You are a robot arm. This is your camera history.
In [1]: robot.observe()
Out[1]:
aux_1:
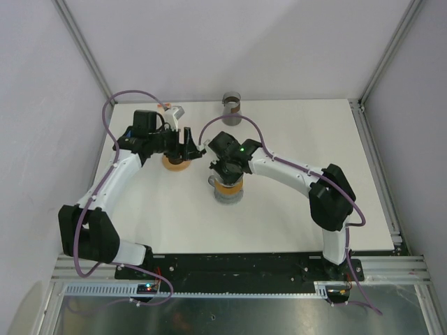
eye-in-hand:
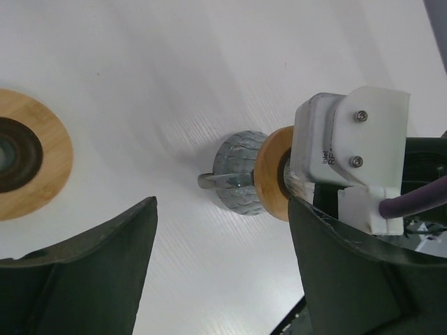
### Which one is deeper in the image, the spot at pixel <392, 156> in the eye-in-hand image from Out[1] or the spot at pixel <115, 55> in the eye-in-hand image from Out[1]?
The spot at pixel <115, 55> in the eye-in-hand image from Out[1]

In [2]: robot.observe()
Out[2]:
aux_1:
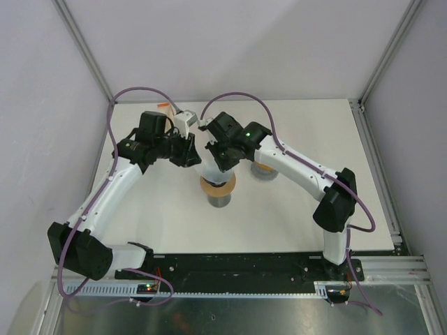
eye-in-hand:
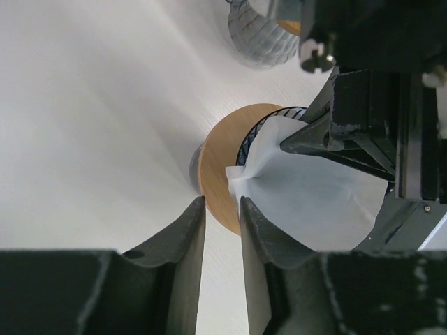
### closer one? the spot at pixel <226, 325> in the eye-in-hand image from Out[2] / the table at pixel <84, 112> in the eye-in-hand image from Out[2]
The table at pixel <84, 112> in the eye-in-hand image from Out[2]

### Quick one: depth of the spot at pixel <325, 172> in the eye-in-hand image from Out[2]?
0.207 meters

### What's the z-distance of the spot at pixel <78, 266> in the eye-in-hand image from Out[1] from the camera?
0.071 meters

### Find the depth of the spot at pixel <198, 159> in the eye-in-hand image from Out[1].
0.339 meters

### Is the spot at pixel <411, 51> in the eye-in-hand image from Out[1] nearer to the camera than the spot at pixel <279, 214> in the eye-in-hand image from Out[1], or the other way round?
The spot at pixel <279, 214> in the eye-in-hand image from Out[1]

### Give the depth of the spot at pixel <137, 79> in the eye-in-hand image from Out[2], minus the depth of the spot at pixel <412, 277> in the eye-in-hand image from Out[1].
0.287 meters

